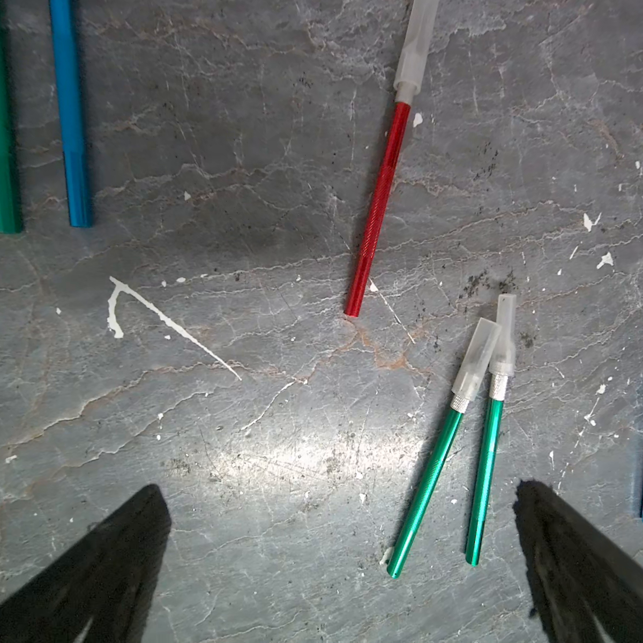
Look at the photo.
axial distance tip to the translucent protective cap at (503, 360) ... 0.09 m.
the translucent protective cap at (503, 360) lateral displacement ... Right 0.08 m.
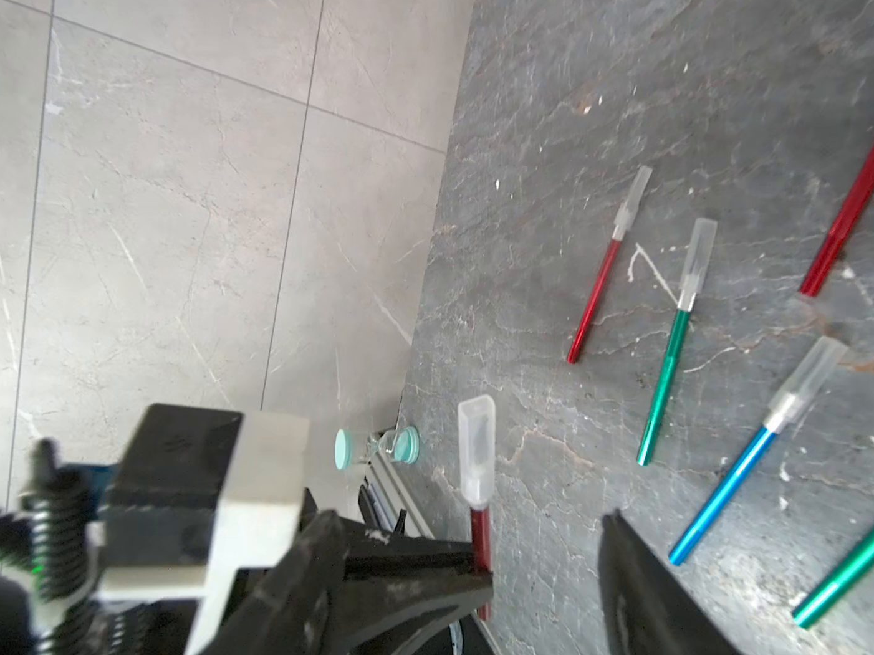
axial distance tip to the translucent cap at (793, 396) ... 0.09 m.
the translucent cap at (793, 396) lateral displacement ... Right 0.15 m.
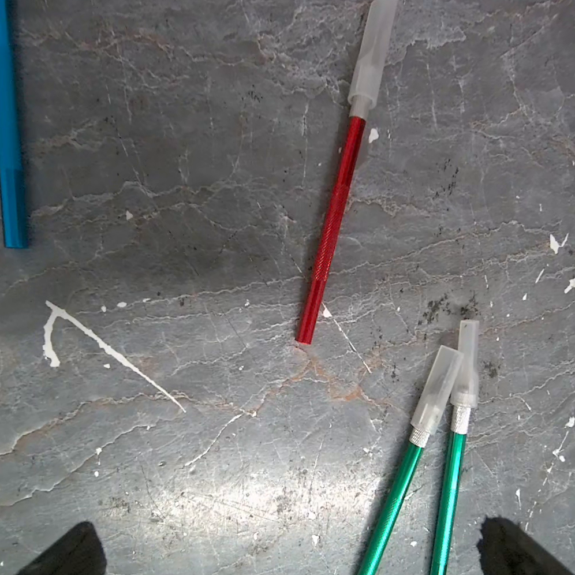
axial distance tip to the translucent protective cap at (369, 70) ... 0.13 m.
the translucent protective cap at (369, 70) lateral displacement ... Right 0.03 m.
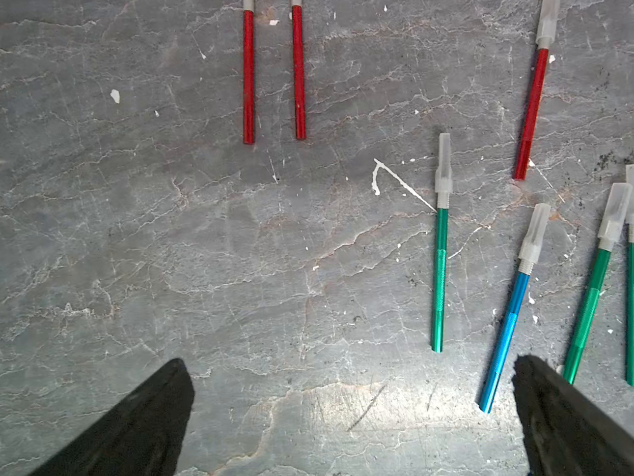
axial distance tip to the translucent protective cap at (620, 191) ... 0.15 m.
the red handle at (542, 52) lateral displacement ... Right 0.14 m.
